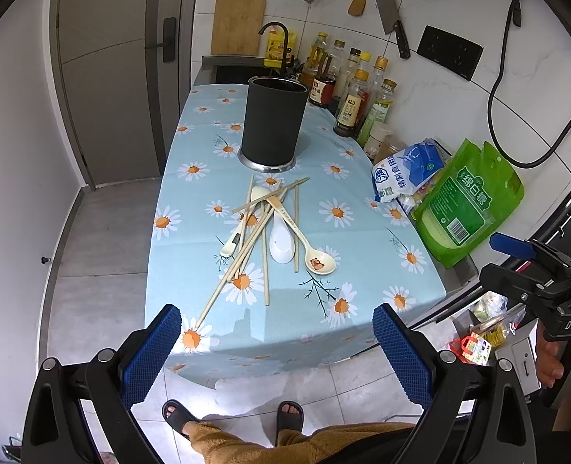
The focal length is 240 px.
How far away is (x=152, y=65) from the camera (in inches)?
37.22

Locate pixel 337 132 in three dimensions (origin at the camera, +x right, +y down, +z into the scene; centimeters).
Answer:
(14.9, -28.3, 62.0)

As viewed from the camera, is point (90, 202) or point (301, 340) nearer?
point (301, 340)

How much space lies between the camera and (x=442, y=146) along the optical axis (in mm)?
399

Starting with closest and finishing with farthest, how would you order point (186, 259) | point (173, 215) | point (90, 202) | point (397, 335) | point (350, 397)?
point (397, 335) → point (186, 259) → point (173, 215) → point (350, 397) → point (90, 202)

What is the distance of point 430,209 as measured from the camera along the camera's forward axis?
1.326 feet

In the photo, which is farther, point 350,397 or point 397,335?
point 350,397

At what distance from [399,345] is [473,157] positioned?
1.317ft

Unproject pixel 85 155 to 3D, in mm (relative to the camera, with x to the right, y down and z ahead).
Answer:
(-1452, -575, 1203)

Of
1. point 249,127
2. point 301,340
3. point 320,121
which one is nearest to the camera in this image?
point 301,340

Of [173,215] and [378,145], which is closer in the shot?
[173,215]

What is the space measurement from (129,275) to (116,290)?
4.76 inches

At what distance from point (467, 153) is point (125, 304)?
1.476 meters

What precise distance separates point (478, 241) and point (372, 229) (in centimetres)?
20.7

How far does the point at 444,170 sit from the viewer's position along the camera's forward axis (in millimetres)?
366

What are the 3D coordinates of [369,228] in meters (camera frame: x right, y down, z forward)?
(0.149, -0.006, 0.405)

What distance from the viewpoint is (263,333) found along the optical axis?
10.29 inches

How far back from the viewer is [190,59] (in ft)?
3.270

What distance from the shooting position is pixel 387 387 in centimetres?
99.6

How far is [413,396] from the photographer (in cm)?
6.2

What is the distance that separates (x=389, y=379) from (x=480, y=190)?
1164 mm

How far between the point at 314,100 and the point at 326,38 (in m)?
0.371

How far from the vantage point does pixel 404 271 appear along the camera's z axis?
0.360m
